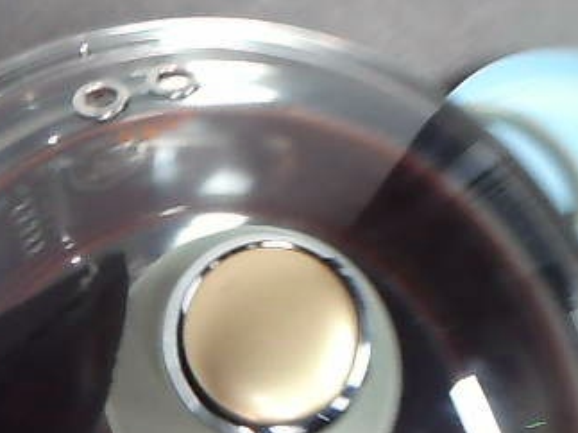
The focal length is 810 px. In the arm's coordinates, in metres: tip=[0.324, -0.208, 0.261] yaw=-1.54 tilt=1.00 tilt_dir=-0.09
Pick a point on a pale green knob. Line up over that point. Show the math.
Pale green knob: pixel (262, 369)
Where the gripper would land: (317, 384)
Offset right in the image ≈ -0.012 m
Offset up in the image ≈ 0.001 m
Image right, in the arm's axes = (cos(yaw), sin(yaw)) = (cos(-1.54), sin(-1.54)) = (0.031, -1.000)
Image up, in the arm's axes = (-sin(yaw), cos(yaw)) = (1.000, 0.031)
Move = offset right · image right + offset up · image up = -0.012 · (0.031, -1.000) + 0.001 · (1.000, 0.031) = (0.001, 0.012) m
New position = tip + move = (0.324, -0.208) + (0.001, 0.012) = (0.325, -0.196) m
Distance to move = √(0.001² + 0.012²) = 0.012 m
Lined up to begin with (within 0.02 m)? 0.012 < 0.02, so yes
